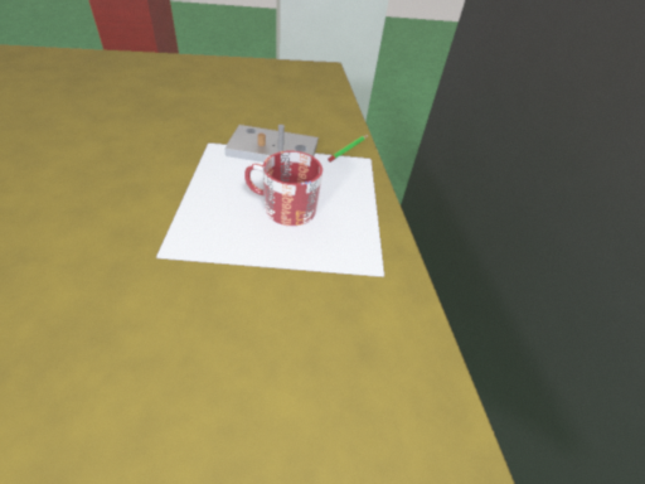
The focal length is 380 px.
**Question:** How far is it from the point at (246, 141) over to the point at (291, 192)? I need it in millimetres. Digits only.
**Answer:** 227

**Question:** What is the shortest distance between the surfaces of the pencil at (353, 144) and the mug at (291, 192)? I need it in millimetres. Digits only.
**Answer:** 111

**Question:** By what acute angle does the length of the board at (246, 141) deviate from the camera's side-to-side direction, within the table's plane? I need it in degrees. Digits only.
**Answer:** 8

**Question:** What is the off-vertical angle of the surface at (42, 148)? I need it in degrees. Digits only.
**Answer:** 90

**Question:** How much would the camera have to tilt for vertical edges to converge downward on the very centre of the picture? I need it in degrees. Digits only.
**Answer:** 45

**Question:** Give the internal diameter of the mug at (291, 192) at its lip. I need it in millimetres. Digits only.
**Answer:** 77

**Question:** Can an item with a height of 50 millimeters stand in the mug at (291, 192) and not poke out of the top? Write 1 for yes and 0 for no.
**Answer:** 1

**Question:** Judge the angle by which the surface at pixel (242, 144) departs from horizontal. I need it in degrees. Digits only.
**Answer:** 1

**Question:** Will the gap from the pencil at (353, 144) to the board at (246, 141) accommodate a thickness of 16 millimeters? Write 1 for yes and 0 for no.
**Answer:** 1

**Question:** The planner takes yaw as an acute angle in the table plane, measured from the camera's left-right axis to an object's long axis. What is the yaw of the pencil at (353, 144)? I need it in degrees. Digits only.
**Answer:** 52

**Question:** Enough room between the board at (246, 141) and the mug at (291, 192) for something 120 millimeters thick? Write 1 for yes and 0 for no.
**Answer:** 0

